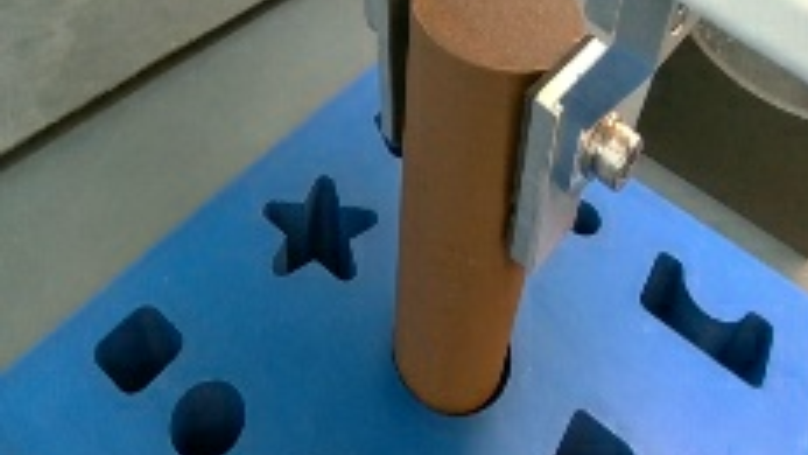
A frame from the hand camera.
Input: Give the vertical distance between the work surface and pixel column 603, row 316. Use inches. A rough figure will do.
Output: 2 inches.
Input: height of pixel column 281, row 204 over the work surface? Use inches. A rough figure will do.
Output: 2 inches.
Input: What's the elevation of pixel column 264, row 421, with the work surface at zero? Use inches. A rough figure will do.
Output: 2 inches.
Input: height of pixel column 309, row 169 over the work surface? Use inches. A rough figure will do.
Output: 2 inches.
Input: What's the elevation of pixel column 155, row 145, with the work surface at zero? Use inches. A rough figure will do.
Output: 0 inches.
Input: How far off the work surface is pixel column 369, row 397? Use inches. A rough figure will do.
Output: 2 inches.
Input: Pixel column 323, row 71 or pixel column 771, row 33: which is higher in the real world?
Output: Pixel column 771, row 33.
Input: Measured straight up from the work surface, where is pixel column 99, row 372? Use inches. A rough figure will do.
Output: 2 inches.
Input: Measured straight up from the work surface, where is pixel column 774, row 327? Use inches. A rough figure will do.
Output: 2 inches.
